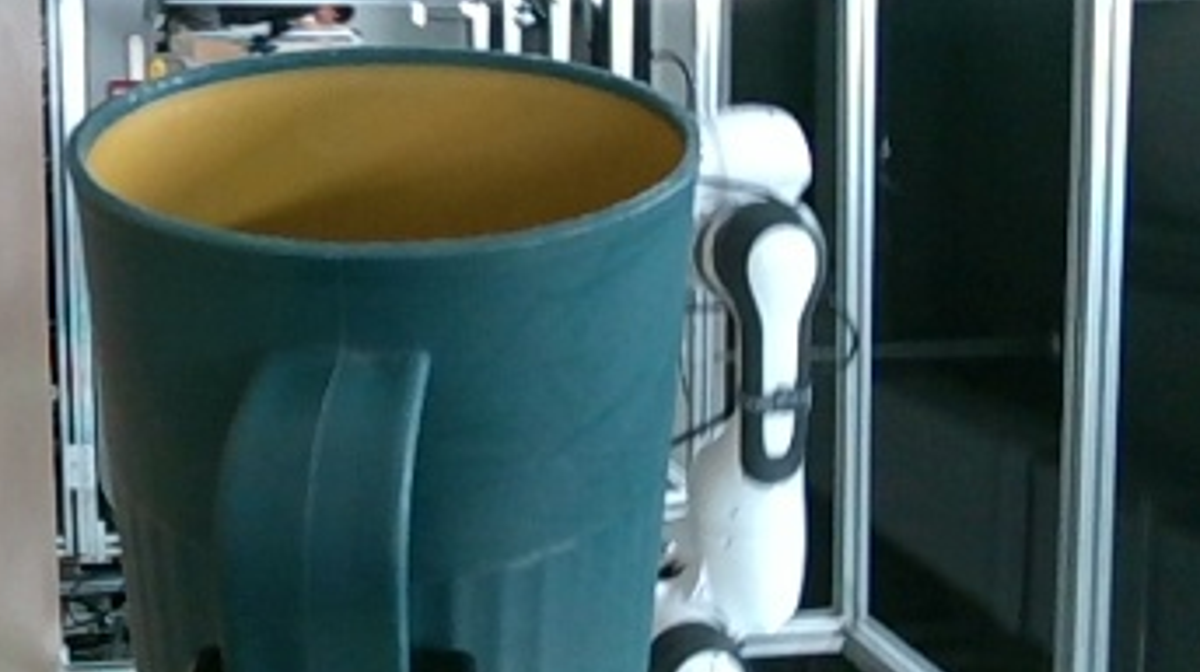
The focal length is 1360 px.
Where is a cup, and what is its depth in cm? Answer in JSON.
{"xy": [386, 271], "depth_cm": 13.6}
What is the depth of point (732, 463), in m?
1.306
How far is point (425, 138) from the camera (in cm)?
20.1
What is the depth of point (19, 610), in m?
1.543
